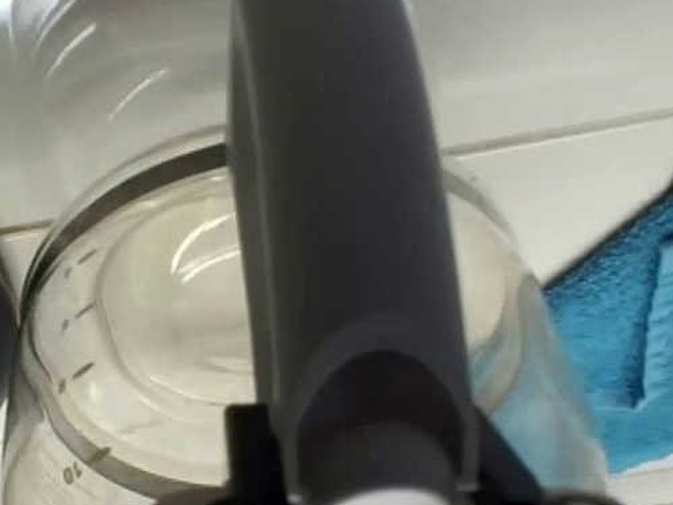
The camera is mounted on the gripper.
- How far away from the viewer does the spot at pixel column 37, row 56 sit? Reply in plain English.
- Approximately 26.4 cm.
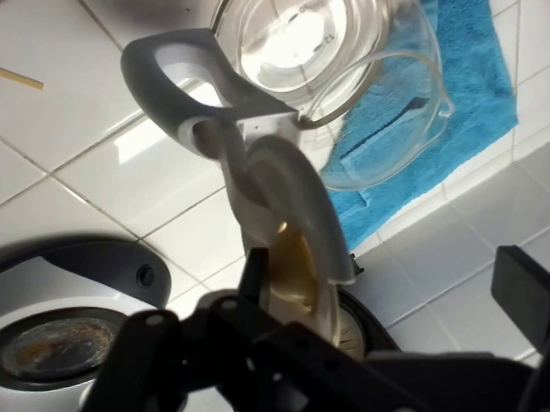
- How far away from the viewer does the small round button located at column 145, row 276 sit? Reply in plain English.
- Approximately 43.3 cm.
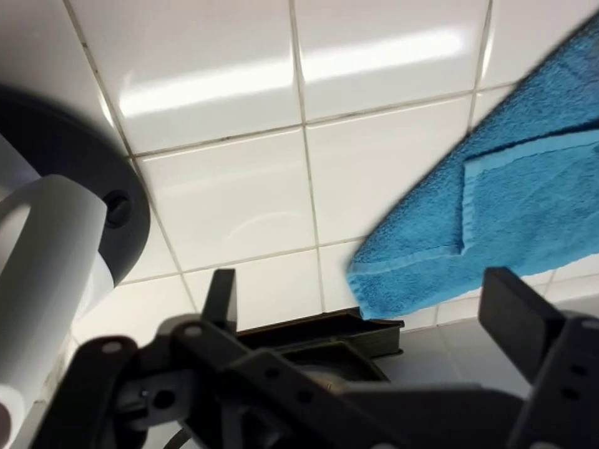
- How far away from the viewer does the round button located at column 118, row 209 sit? Reply in plain English.
- Approximately 27.1 cm.
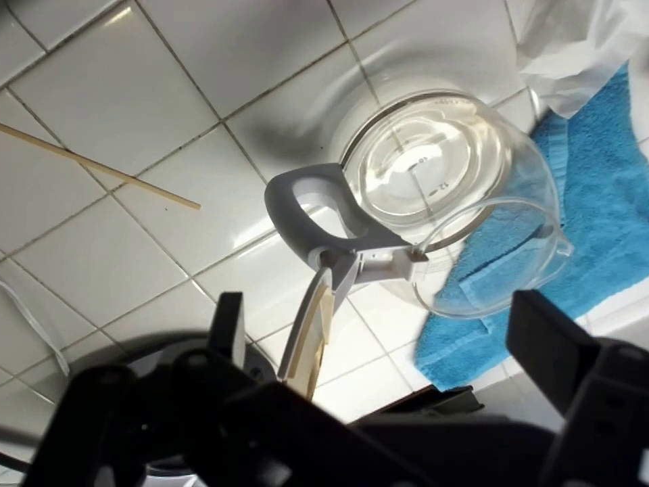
- How far away from the viewer does the spot at pixel column 268, row 354 sit? Reply in plain English.
- Approximately 55.0 cm.
